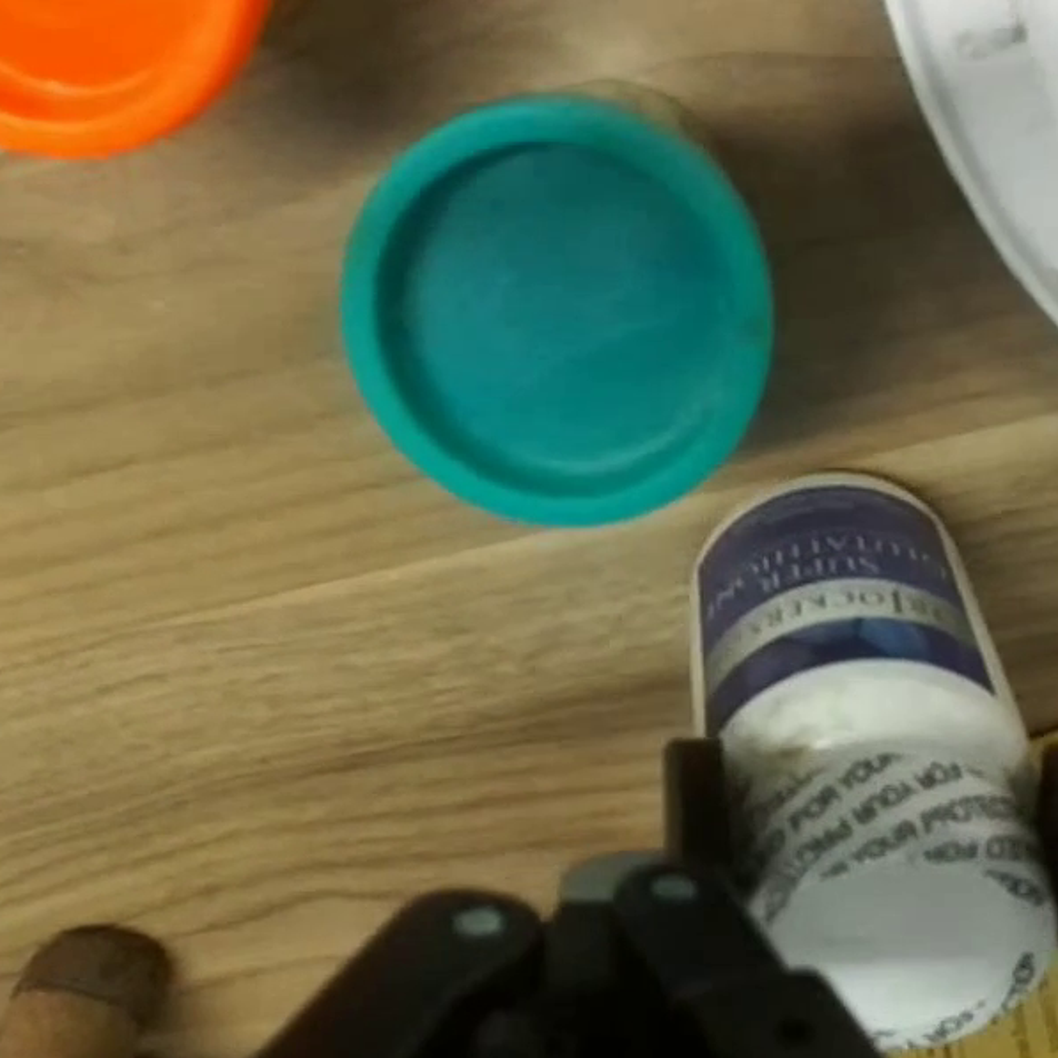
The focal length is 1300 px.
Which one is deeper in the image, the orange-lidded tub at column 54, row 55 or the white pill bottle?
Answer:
white pill bottle
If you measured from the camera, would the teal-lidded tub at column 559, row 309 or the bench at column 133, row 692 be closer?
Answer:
teal-lidded tub
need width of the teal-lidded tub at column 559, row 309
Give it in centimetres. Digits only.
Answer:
5.0
